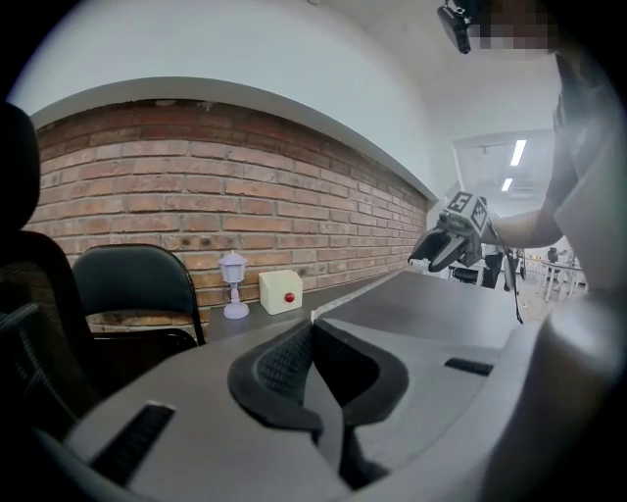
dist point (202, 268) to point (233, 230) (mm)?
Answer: approx 153 millimeters
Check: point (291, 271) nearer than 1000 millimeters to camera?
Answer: yes
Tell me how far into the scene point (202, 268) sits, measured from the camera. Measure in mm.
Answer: 392 millimeters or so.
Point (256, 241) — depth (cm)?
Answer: Estimated at 47.9 centimeters.
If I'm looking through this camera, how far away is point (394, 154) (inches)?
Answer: Depth: 26.3 inches.
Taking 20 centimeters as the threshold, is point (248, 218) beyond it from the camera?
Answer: yes
